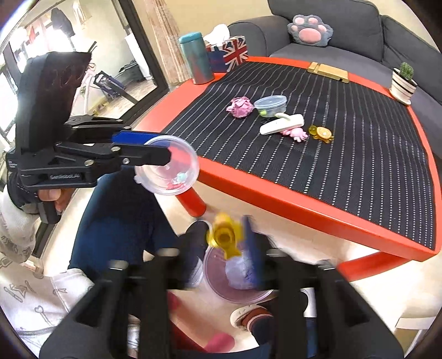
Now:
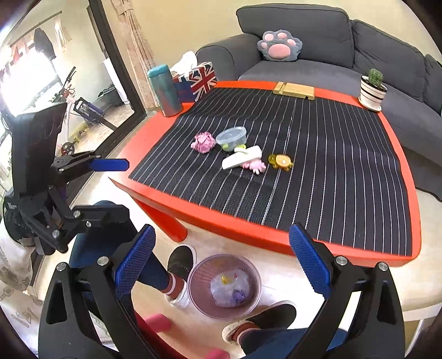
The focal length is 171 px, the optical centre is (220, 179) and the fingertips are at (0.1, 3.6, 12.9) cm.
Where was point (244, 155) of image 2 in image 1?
[286, 121]
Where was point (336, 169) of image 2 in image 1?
[374, 150]
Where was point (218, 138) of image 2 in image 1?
[256, 103]
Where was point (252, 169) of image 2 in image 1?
[293, 137]
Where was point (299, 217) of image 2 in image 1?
[340, 191]
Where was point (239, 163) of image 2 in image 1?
[279, 129]
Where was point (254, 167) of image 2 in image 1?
[295, 134]
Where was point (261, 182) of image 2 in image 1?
[302, 151]
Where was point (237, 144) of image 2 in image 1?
[276, 112]
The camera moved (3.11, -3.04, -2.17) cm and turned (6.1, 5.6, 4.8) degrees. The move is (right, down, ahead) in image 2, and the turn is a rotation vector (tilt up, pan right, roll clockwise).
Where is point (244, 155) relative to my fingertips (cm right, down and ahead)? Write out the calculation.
Match in image 1: (286, 121)
Lens distortion: too large to triangulate
Depth by eye ~ 28.1 cm
Right of the camera = (x - centre x) * depth / focal length = (244 - 220) * 28.1 / 171 = 3.9 cm
Down from the camera = (y - centre y) * depth / focal length = (155 - 179) * 28.1 / 171 = -3.9 cm
Offset = (right, down, depth) - fingertips = (3.9, -3.9, 28.1) - (0.1, 3.6, 12.9) = (3.8, -7.5, 15.2) cm
If I closed now, would that point be between the fingertips? no
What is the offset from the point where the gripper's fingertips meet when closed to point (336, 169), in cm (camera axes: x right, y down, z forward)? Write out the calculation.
Match in image 1: (374, 150)
Lens distortion: too large to triangulate
Depth by eye ~ 24.9 cm
Right of the camera ~ 20.4 cm
Down from the camera ~ -1.6 cm
Offset = (right, down, depth) - fingertips = (20.4, -1.6, 24.9) - (0.1, 3.6, 12.9) = (20.3, -5.2, 12.0) cm
If I closed now, would that point be between the fingertips? no
